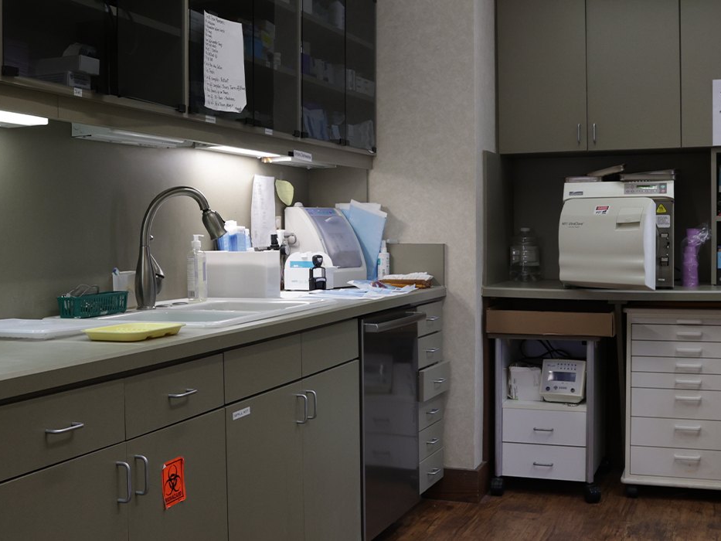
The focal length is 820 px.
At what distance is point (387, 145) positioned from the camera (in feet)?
12.5

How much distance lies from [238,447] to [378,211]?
1867mm

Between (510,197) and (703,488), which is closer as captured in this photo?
(703,488)

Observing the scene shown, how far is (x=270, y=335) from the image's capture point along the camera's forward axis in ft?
7.27

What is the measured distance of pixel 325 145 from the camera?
3.28 metres

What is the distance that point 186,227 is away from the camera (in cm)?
297

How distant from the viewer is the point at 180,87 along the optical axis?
2382 millimetres

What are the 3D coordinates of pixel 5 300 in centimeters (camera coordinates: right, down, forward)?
(-96, 8, 221)

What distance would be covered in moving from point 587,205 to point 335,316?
1420 mm

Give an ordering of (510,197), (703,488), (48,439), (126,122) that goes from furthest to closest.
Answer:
(510,197) → (703,488) → (126,122) → (48,439)

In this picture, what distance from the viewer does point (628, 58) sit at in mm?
3810

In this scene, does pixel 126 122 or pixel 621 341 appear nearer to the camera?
pixel 126 122

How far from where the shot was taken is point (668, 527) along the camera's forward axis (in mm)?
3271

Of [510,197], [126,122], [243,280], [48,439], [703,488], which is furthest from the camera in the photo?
[510,197]

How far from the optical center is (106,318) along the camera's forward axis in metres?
2.27

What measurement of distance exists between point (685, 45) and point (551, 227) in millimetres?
1082

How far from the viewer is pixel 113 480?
1.66 m

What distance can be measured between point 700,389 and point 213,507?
7.69 ft

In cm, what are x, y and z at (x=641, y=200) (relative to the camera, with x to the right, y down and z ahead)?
(114, -28, 336)

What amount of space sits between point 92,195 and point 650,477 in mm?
2593

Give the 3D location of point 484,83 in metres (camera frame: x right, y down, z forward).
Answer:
(0.57, -0.85, 3.76)

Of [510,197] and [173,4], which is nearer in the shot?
[173,4]

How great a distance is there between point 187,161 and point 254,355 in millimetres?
1053
